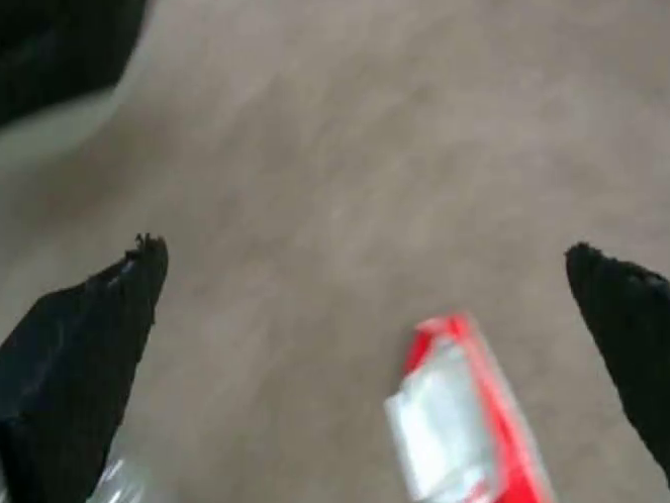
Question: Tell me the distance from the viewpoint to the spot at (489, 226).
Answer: 20.1 in

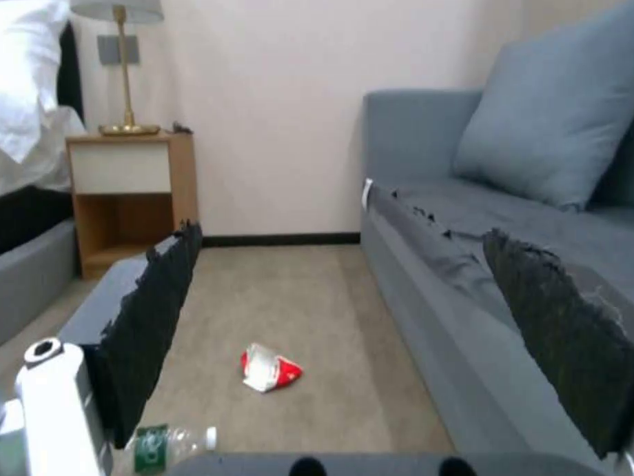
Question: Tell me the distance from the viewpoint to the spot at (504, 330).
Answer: 18.9 in

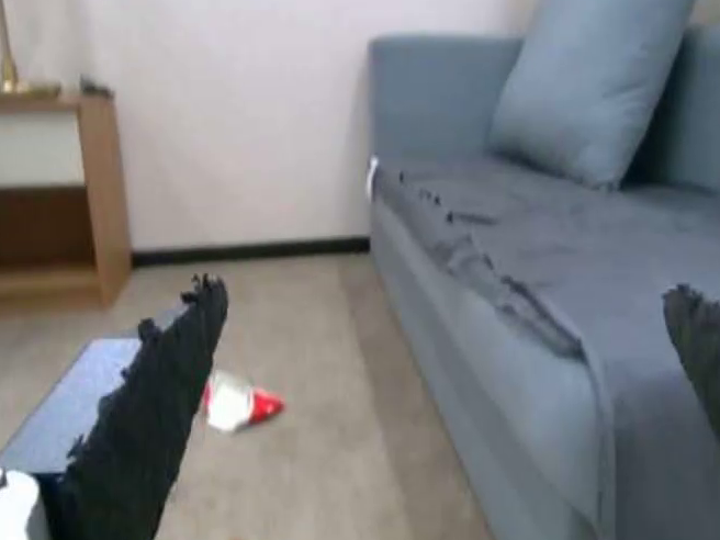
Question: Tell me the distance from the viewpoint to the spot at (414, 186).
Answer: 47.7 in

